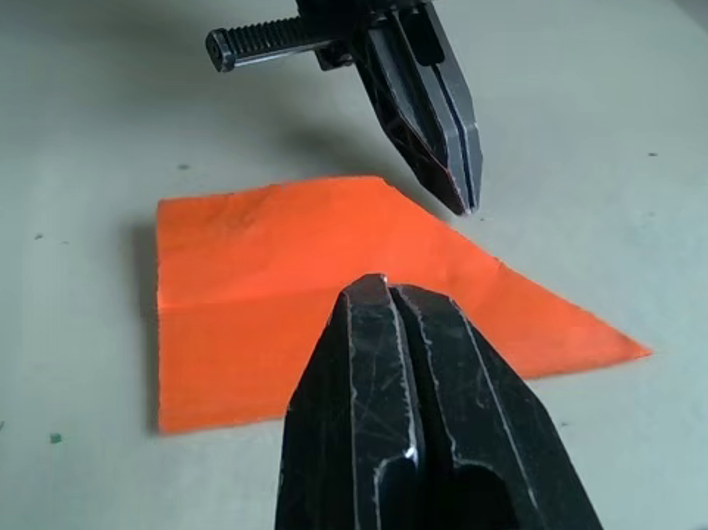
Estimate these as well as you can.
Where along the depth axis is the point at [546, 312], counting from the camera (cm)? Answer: 18.2 cm
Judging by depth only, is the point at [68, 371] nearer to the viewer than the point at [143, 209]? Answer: yep
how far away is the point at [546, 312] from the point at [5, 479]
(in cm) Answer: 15.6 cm
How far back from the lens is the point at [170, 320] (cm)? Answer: 17.0 cm
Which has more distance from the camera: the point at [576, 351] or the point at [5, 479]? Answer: the point at [576, 351]
